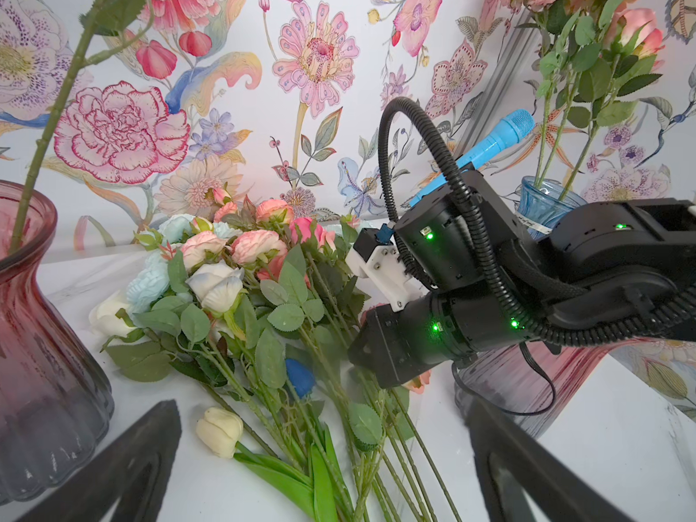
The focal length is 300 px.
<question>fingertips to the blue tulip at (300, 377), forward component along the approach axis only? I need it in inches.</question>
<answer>6.9</answer>
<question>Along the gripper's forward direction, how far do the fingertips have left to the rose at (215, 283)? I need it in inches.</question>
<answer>8.6</answer>
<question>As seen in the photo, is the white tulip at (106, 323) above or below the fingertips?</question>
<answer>above</answer>
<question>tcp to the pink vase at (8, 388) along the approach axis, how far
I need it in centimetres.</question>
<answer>6.6</answer>
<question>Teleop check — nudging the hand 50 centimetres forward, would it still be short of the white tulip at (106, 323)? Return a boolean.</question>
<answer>false</answer>
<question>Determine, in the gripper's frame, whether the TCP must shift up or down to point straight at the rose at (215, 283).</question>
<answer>down</answer>
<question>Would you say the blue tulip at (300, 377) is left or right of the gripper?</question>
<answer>left</answer>
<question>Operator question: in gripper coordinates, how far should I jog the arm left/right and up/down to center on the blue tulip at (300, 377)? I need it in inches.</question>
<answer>left by 1.1 and down by 7.1</answer>
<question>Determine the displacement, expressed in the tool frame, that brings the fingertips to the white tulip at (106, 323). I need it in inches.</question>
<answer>left by 9.4, down by 5.0 and forward by 7.6</answer>
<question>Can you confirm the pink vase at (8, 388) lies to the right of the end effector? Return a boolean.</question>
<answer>false</answer>
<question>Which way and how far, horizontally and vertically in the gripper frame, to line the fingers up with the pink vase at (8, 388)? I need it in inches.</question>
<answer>left by 7.7 and down by 2.6</answer>
